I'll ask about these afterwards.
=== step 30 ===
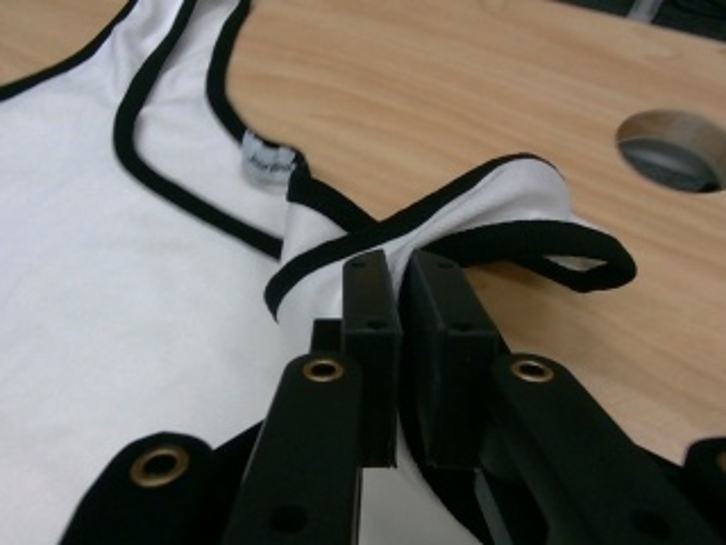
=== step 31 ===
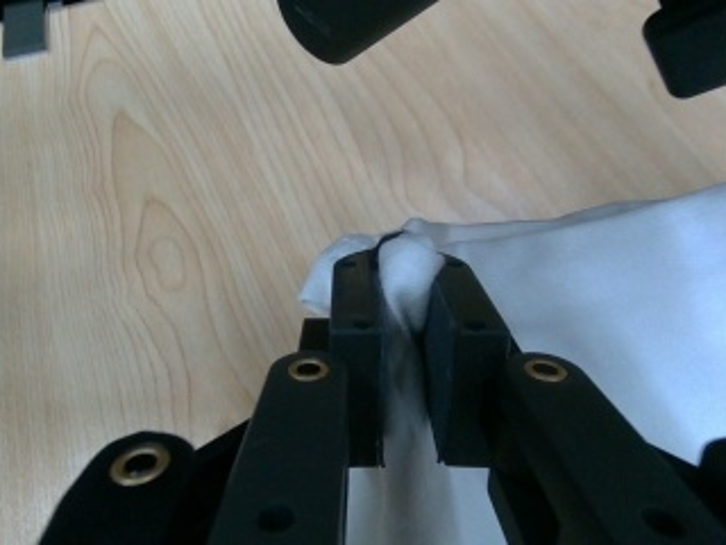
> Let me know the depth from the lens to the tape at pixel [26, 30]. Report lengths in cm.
Roughly 25.1 cm.
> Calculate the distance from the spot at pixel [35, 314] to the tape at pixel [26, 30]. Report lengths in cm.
Roughly 17.4 cm.
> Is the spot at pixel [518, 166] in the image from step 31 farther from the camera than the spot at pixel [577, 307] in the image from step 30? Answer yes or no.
Yes.
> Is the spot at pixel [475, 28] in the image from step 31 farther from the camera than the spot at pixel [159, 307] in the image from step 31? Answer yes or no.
Yes.
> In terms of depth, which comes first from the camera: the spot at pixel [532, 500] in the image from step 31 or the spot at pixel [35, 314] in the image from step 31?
The spot at pixel [532, 500] in the image from step 31.
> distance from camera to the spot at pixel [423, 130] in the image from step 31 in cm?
Roughly 21.6 cm.
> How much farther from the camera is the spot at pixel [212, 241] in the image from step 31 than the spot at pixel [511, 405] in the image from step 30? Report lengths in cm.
12.2 cm.
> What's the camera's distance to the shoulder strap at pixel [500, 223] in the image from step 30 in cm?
Roughly 13.1 cm.
